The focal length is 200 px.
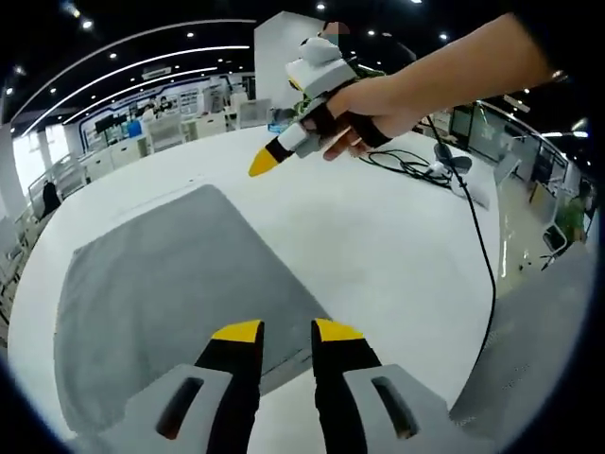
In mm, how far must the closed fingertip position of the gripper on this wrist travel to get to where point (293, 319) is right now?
59

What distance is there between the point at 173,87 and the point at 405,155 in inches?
265.18

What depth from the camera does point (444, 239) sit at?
0.872ft

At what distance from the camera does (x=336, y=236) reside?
27.2 centimetres

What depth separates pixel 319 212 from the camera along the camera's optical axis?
1.050 ft

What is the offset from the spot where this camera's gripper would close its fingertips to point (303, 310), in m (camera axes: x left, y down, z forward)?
(-0.009, 0.025, 0.059)

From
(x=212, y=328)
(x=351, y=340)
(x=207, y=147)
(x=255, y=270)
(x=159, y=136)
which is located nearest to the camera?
(x=351, y=340)

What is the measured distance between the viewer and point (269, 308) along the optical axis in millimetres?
184

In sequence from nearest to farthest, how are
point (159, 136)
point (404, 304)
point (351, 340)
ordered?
point (351, 340) < point (404, 304) < point (159, 136)

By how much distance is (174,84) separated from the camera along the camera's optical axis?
13.028 feet

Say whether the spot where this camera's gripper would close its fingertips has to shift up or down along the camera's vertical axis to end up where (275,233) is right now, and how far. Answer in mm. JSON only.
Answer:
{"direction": "up", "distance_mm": 49}

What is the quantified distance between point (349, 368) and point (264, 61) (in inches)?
156.51

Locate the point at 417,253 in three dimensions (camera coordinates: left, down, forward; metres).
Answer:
(-0.167, 0.029, 0.244)

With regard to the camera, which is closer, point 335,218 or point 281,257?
point 281,257

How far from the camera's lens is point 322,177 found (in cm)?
43.1

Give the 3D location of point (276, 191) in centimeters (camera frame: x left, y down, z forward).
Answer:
(4.0, -7.7, 37.7)

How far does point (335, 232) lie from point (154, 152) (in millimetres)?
2787

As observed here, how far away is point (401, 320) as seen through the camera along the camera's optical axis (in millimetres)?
169

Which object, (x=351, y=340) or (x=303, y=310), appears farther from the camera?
(x=303, y=310)

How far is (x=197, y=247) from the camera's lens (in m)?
0.249

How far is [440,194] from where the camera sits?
0.398m

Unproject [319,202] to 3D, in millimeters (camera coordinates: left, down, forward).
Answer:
(-38, -50, 343)

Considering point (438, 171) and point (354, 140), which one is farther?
point (438, 171)

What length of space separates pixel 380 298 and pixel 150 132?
2.983m

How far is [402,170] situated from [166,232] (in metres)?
0.565

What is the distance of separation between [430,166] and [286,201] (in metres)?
0.448

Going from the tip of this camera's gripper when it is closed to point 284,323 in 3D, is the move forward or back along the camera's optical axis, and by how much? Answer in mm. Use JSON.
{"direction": "forward", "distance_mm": 47}
